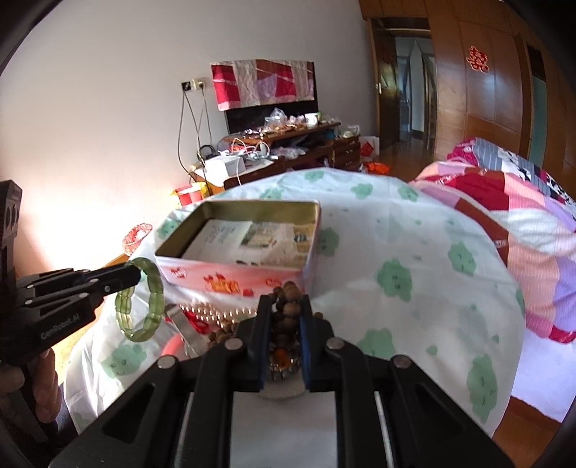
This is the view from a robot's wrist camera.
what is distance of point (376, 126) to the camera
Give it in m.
Seen from the camera, point (376, 126) lies at a depth of 2.545 m.
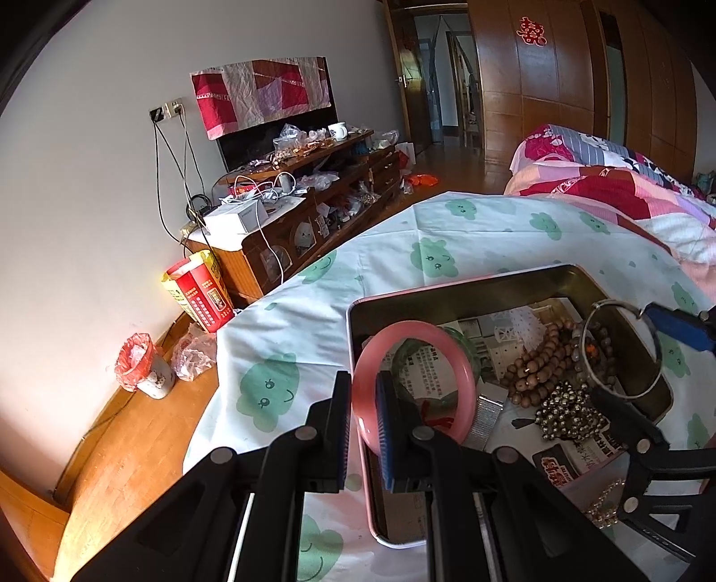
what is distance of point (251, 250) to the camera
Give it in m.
Seen from the camera, point (251, 250) lies at a depth of 0.929 m.
